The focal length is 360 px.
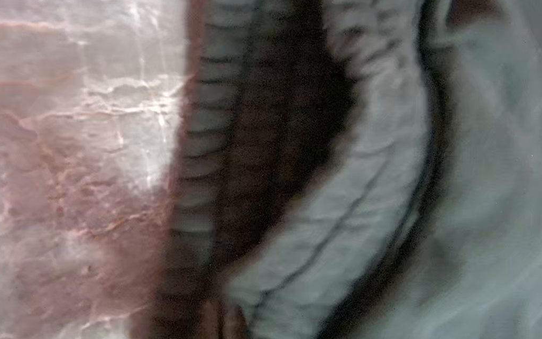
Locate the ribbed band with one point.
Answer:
[366,84]

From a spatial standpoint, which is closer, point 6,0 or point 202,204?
point 6,0

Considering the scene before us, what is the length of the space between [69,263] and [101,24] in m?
0.06

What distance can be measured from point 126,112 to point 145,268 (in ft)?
0.14

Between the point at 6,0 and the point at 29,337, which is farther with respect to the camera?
the point at 29,337

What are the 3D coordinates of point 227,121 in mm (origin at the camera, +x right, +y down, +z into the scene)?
(-14, -14, 109)

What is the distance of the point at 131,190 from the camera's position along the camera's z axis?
0.327 feet

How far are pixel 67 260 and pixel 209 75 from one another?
0.06m

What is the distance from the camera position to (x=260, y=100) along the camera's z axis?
11.2cm

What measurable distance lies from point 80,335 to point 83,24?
0.08 meters

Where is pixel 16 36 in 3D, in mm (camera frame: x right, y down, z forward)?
(-62, -30, 76)

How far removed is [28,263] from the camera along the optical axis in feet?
0.29

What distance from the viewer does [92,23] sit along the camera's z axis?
0.276 ft

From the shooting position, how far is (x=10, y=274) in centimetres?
8.8

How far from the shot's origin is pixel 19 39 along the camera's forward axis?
7.7 cm

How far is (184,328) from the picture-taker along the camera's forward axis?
11.8 centimetres

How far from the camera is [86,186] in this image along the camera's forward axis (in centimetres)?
9.3
